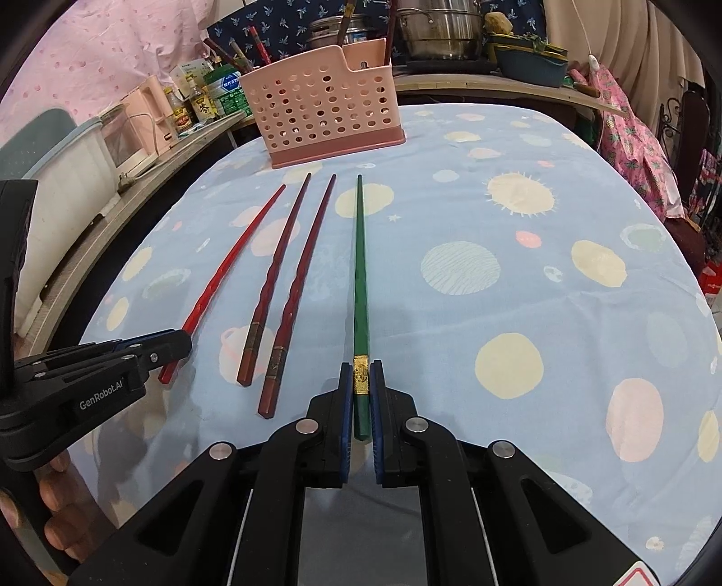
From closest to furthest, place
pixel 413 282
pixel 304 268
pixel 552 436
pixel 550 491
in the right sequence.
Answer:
pixel 550 491 < pixel 552 436 < pixel 413 282 < pixel 304 268

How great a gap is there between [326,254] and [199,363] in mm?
118

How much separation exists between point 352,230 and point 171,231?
27.9cm

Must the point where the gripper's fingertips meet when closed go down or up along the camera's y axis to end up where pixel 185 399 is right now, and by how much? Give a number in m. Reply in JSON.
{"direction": "down", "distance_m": 0.026}

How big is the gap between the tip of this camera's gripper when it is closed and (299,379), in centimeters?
3.7

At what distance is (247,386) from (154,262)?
25.0cm

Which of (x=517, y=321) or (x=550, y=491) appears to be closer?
(x=550, y=491)

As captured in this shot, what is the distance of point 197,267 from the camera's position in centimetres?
23.4

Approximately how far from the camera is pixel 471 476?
6.3 cm

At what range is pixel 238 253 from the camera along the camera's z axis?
0.749 ft

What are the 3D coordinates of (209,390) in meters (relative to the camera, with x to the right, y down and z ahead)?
(-0.094, 0.054, 0.148)

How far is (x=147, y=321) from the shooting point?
0.20 meters

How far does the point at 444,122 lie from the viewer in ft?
1.12

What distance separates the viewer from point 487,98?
51.5 centimetres

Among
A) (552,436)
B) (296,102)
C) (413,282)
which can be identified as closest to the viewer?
(552,436)

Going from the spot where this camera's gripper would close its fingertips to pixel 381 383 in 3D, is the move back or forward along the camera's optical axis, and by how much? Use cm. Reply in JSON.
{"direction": "back", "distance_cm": 2.6}

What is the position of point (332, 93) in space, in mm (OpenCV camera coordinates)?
(-35, -244, 258)

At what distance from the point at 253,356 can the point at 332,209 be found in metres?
0.14

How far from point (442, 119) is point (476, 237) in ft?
0.98

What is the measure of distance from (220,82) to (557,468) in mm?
902

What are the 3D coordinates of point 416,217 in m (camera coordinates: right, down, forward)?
(0.040, -0.064, 0.203)

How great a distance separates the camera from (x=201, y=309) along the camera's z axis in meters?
0.19

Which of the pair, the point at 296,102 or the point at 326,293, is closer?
the point at 326,293

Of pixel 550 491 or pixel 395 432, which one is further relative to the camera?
pixel 395 432

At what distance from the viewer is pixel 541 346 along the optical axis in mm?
120

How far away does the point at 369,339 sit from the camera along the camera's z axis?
148 mm

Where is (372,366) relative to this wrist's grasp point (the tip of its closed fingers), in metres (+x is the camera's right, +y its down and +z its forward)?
(0.003, -0.009, -0.011)
